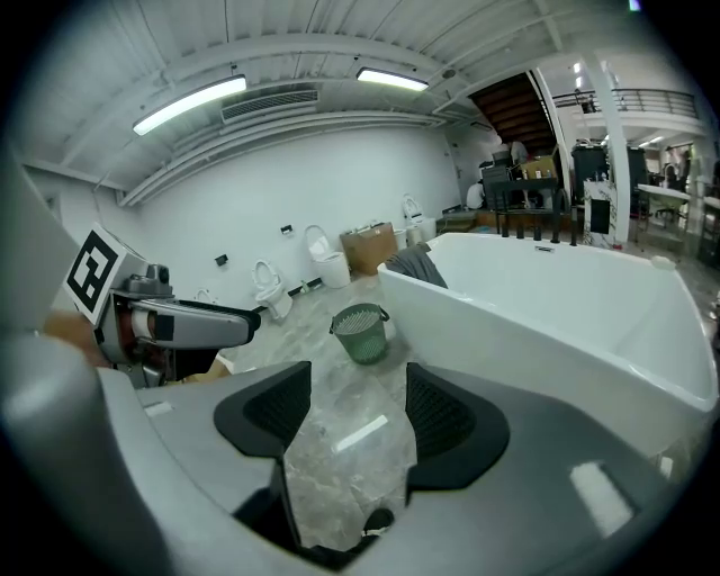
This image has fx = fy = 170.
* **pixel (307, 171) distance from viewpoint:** 2.385 m
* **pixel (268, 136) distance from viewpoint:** 1.926 m
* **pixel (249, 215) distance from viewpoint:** 2.184 m
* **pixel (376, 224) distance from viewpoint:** 2.381 m
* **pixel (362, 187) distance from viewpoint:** 2.828 m
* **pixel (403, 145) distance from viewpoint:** 2.962 m
